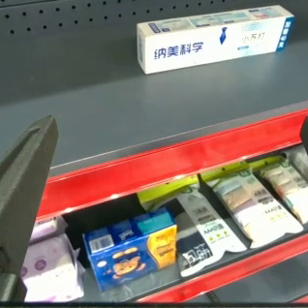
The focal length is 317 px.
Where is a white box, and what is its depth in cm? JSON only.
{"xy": [216, 39], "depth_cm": 43.0}
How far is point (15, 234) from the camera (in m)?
0.091
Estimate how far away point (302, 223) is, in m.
0.738
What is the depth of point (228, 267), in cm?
66.6
